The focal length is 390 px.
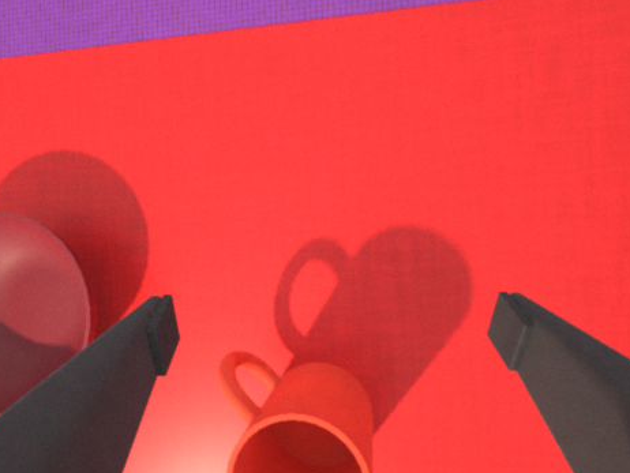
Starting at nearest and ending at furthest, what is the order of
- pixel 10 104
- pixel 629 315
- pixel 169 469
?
pixel 629 315
pixel 169 469
pixel 10 104

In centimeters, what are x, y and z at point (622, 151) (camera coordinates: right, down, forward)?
(19.1, -5.3, 24.5)

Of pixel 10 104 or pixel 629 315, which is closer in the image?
pixel 629 315

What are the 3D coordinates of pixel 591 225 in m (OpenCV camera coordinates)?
(0.174, -0.007, 0.248)

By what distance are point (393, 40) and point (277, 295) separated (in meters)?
0.193

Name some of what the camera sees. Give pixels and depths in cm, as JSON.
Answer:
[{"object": "bowl", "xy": [18, 308], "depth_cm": 30.4}, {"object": "mug", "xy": [297, 445], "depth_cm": 27.0}]

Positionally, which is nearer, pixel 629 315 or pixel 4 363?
pixel 629 315

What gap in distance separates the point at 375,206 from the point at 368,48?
109 mm

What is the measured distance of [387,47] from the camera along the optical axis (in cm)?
26.7

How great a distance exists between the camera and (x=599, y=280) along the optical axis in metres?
0.247

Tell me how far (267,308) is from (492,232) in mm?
161

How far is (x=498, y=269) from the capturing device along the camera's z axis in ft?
0.838

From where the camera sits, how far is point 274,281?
278 millimetres

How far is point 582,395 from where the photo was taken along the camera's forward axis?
0.077 meters

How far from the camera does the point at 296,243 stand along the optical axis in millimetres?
276

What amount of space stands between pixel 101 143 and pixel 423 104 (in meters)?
0.241

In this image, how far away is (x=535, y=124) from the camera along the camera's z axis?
0.830 feet

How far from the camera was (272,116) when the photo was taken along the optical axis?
10.98 inches
